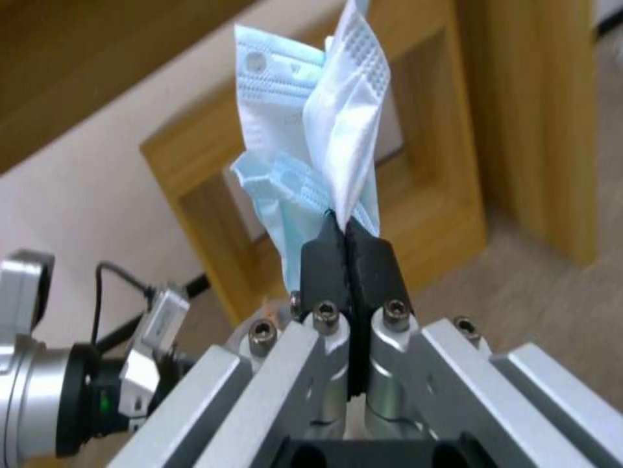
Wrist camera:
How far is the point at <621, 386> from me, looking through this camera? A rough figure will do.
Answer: 48 centimeters
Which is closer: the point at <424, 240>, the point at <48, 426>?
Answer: The point at <48, 426>
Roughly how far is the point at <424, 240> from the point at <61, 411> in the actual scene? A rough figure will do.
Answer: 67 centimeters
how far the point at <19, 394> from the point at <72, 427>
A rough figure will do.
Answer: 4 centimeters
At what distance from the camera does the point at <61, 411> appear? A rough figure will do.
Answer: 23 centimeters
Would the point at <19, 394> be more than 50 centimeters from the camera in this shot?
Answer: No
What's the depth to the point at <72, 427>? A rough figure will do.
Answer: 23 centimeters
